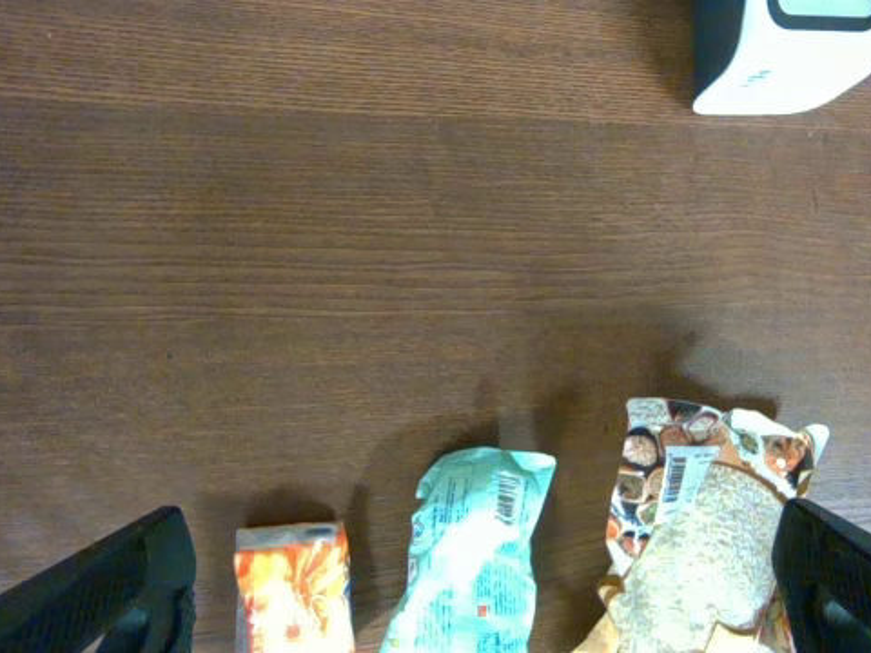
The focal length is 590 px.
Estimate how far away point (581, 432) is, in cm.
33.7
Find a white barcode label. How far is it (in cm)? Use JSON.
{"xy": [690, 459], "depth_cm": 30.6}
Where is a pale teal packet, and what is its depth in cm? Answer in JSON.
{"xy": [469, 599], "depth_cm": 28.8}
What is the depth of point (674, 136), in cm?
34.2
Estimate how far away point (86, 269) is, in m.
0.276
